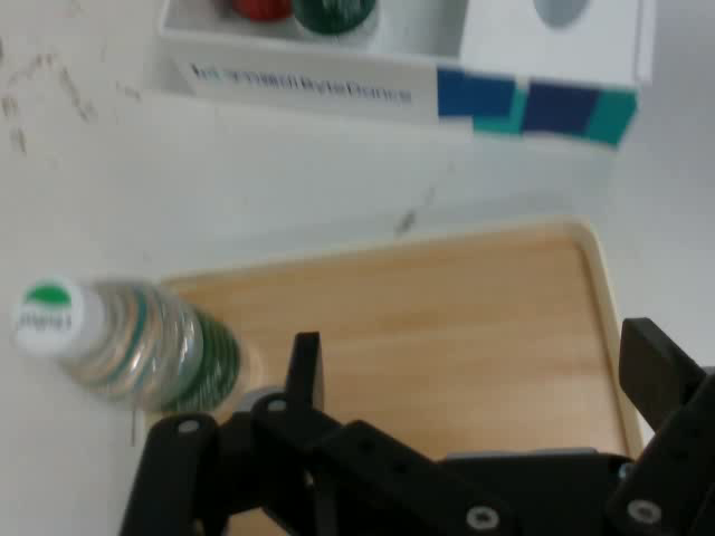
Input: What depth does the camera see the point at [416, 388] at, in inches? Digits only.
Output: 16.5
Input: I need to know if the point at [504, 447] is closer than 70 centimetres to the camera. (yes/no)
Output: yes
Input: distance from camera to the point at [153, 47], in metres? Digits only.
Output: 0.514
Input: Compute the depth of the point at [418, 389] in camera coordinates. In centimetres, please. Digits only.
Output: 41.9
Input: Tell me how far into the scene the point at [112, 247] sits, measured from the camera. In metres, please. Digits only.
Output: 0.478
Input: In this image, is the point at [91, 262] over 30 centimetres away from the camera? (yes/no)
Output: yes
